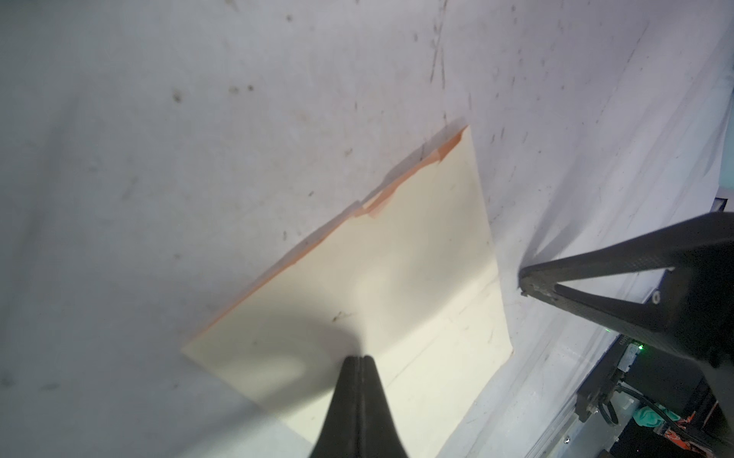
**Depth reading at the point at (366, 324)?**
3.7 inches

**Which is more close to camera, the point at (314, 139) or the point at (536, 145)?**
the point at (314, 139)

**Is the point at (403, 244) further away from the camera than the point at (213, 114)? Yes or no?**
yes

**At what distance from the camera does the point at (588, 205) appear?**
6.3 inches

**Along the viewing direction, how far away is the point at (267, 137)?**
2.4 inches

**Estimate the distance that separates the point at (588, 205) and the point at (403, 244).**
5.8 inches

